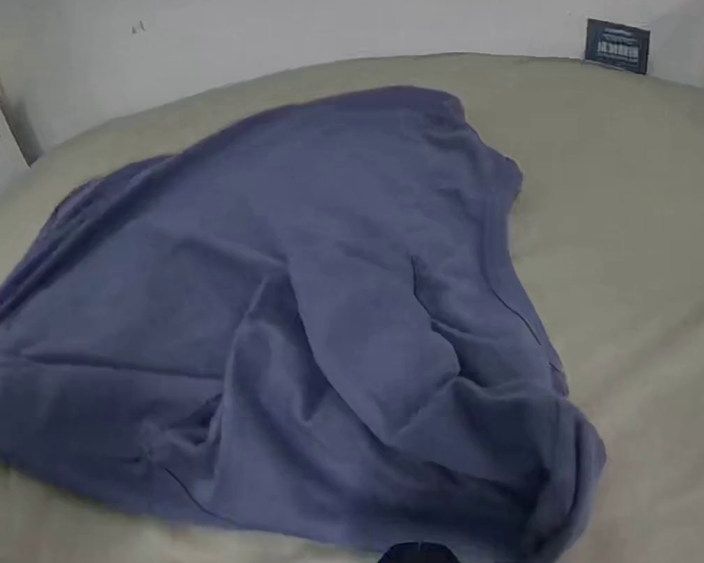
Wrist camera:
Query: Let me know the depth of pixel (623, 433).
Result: Approx. 0.147m
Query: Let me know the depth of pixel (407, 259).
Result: Approx. 0.239m
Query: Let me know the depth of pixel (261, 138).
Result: Approx. 0.396m
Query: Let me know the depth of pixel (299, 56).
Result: Approx. 0.981m
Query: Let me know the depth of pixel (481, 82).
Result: Approx. 0.585m
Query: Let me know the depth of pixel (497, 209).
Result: Approx. 0.273m
